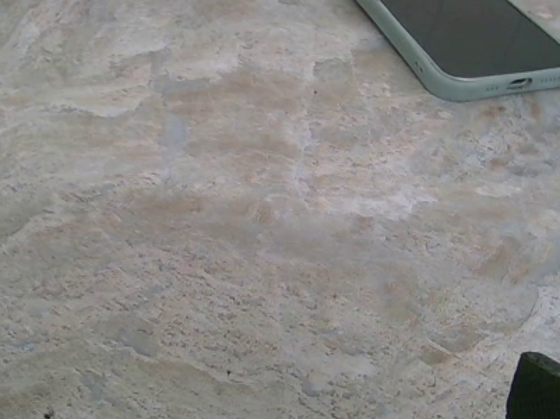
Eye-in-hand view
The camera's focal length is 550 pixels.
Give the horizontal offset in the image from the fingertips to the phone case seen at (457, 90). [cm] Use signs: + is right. 9.1
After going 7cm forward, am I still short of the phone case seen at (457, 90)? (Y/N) Y
